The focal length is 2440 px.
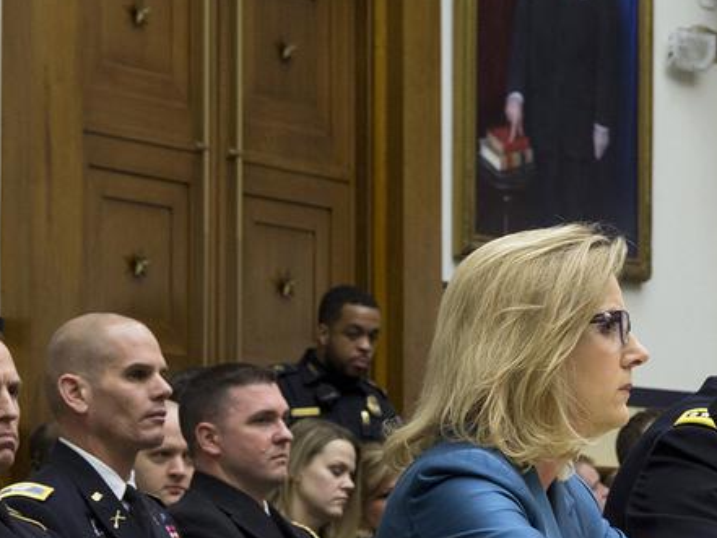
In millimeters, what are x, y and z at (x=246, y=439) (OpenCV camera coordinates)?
(-263, 400, 5727)

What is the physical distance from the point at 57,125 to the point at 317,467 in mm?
1540

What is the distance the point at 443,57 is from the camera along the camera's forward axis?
942cm

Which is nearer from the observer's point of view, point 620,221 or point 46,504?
point 46,504

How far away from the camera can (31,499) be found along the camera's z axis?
496 centimetres

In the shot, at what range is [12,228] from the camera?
23.9ft

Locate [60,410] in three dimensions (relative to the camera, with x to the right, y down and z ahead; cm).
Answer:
(-64, 30, 523)

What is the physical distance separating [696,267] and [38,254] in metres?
4.17

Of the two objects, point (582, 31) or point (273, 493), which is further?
point (582, 31)

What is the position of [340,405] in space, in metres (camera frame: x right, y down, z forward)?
(-0.06, 0.45, 8.11)

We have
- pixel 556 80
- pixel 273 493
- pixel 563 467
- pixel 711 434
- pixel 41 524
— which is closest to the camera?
pixel 563 467

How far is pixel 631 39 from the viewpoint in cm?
1030

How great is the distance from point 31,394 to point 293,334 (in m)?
1.82

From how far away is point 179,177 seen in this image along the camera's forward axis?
326 inches

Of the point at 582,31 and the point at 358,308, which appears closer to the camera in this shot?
the point at 358,308

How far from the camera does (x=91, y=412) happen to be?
5208 millimetres

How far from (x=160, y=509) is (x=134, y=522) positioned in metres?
0.25

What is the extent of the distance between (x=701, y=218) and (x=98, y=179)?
369 cm

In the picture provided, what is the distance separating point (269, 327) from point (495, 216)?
1362 millimetres

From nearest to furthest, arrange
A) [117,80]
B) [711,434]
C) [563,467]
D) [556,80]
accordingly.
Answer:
1. [563,467]
2. [711,434]
3. [117,80]
4. [556,80]

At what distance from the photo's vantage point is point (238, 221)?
8.48 meters

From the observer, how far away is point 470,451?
296 cm

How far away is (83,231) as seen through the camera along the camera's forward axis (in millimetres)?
7722
